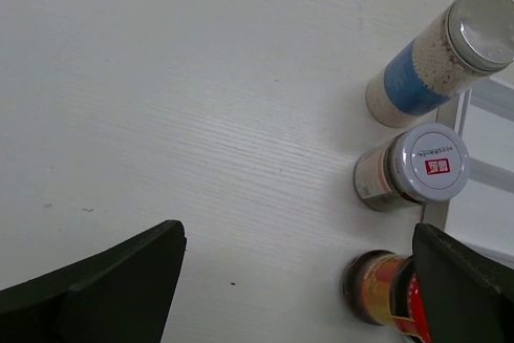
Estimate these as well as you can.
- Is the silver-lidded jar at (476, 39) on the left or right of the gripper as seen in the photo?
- For the silver-lidded jar at (476, 39), it's right.
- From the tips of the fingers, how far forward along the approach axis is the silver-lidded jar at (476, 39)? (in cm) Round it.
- 16 centimetres along the approach axis.
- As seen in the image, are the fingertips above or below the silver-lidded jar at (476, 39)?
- The fingertips appear below the silver-lidded jar at (476, 39) in the image.
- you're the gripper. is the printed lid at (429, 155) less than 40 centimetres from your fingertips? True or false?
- True.
